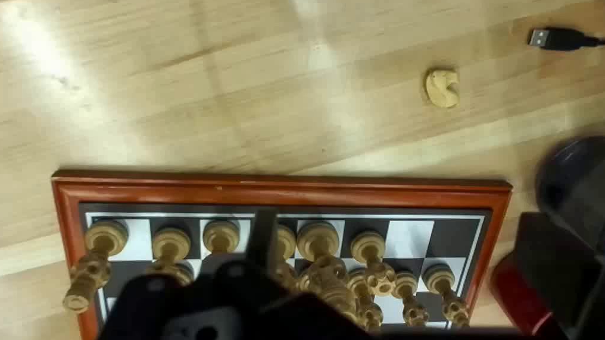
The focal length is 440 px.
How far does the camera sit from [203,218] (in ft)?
1.161

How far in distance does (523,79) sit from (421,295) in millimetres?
212

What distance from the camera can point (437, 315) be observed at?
0.414m

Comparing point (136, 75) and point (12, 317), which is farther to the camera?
point (12, 317)

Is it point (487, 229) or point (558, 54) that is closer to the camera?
point (558, 54)

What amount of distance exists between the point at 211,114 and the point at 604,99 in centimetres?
33.1

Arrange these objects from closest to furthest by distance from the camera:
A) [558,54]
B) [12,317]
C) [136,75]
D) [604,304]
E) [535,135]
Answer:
[604,304]
[136,75]
[558,54]
[535,135]
[12,317]

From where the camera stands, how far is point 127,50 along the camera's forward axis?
313 mm

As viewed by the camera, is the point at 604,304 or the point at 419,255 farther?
the point at 419,255

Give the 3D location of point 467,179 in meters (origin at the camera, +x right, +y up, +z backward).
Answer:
(0.149, -0.008, -0.389)

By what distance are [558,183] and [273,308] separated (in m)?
0.354

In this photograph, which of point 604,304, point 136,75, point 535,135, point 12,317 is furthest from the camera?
point 12,317

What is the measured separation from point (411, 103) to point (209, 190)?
176 mm

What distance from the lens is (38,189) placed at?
0.351 m

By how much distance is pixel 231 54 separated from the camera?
32.1cm

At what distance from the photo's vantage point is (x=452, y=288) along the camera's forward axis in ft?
1.341

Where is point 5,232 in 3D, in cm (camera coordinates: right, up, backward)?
(-24.1, -5.1, -36.4)

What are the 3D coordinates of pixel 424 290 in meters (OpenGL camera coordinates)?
(0.115, -0.114, -0.405)

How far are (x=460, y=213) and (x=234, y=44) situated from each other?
234 mm

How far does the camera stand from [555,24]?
33.5 cm

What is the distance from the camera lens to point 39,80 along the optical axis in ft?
1.034

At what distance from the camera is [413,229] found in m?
0.379

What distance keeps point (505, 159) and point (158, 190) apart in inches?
11.67
